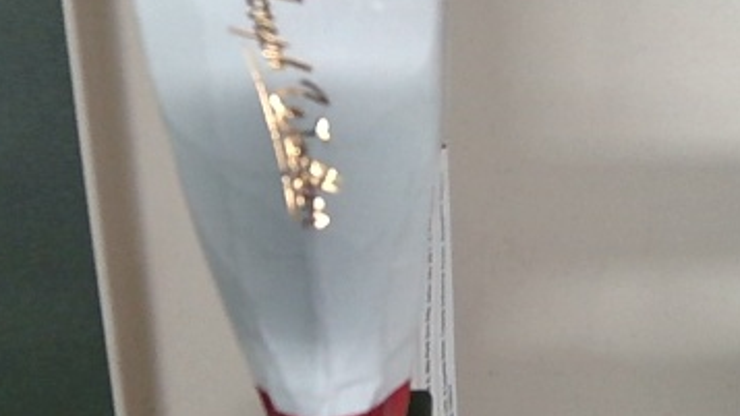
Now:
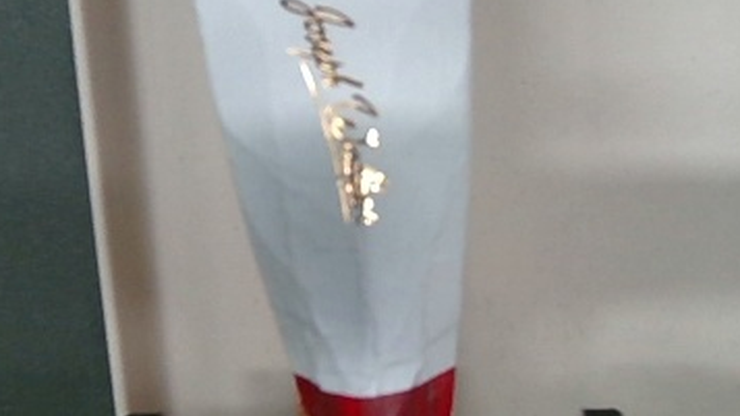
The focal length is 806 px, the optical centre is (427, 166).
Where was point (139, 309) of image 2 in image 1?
[126, 247]
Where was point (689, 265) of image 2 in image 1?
[620, 206]
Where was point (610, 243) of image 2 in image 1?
[550, 186]
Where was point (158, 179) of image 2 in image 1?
[141, 128]
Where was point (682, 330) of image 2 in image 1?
[615, 263]
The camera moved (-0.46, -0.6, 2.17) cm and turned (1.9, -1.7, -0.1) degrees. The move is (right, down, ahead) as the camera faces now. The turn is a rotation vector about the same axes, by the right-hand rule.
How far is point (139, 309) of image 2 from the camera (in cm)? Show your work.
Same point in image 1: (126, 247)
Lens distortion: small
Without the rotation = (126, 247) rotated by (-1.9, 1.7, 0.1) degrees = (152, 273)
Shift in y = 273 − 309 = -36 px
Pixels from centre = 273 − 166 = 107 px
Depth = (focal length × move down − pixels from centre × move ahead) / shift = (806 × (-0.6) − 107 × 2.17) / (-36) = (-483.6 − 232.19) / (-36) = -715.79 / (-36) = 19.9 cm
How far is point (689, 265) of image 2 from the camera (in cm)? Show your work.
Same point in image 1: (620, 206)
Lens distortion: small
Without the rotation = (620, 206) rotated by (-1.9, 1.7, 0.1) degrees = (646, 234)
Shift in x = 646 − 689 = -43 px
Pixels from centre = 646 − 427 = 219 px
Depth = (focal length × move right − pixels from centre × move ahead) / shift = (806 × (-0.46) − 219 × 2.17) / (-43) = (-370.76 − 475.23) / (-43) = -845.99 / (-43) = 19.7 cm
